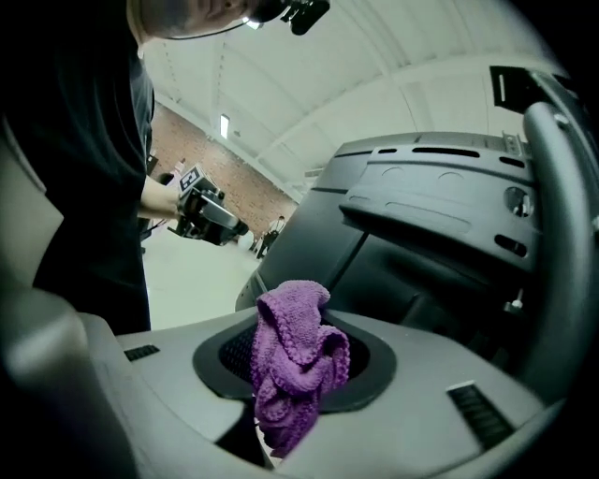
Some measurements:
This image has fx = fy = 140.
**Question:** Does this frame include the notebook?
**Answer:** no

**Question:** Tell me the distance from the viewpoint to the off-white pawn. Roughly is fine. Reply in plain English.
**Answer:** I'd need a view that shows the off-white pawn, and this one doesn't.

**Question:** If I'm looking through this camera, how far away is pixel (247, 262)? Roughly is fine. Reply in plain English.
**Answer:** Somewhere near 153 inches.

